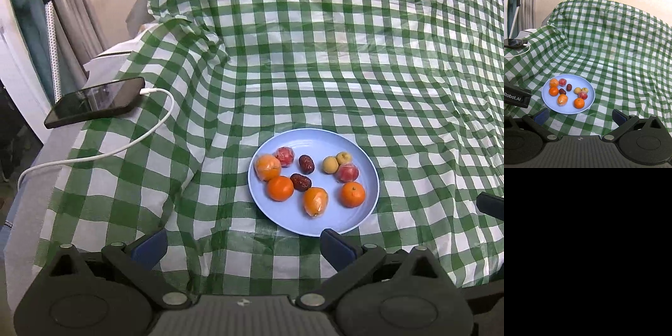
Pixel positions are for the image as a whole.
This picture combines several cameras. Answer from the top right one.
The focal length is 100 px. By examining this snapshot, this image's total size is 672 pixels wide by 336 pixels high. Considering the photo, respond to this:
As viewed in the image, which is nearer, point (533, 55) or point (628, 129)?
point (628, 129)

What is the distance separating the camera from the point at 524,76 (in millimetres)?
347

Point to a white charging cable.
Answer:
(506, 57)

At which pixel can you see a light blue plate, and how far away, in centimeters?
[569, 77], 41.4 centimeters

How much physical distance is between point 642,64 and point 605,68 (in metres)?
0.268

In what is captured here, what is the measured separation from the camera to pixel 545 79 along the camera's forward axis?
426 mm

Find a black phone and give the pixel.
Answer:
[512, 43]

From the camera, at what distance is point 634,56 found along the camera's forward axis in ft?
1.830

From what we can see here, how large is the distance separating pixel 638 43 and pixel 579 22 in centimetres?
40.1

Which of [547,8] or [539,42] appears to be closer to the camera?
[539,42]

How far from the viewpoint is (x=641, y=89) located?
454mm

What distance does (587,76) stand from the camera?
46.3 cm

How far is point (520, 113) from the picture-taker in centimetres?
25.0

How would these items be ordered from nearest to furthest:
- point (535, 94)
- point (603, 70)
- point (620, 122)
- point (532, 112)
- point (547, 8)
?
point (620, 122), point (532, 112), point (535, 94), point (603, 70), point (547, 8)

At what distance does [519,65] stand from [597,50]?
454mm

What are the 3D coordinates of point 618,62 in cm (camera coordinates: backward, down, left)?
(-58.9, -13.6, -19.6)

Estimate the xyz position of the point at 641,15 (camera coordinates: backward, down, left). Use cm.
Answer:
(-43.8, -45.0, -36.3)

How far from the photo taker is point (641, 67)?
1.838ft

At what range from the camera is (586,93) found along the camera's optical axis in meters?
0.350

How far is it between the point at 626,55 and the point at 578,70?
0.331 m
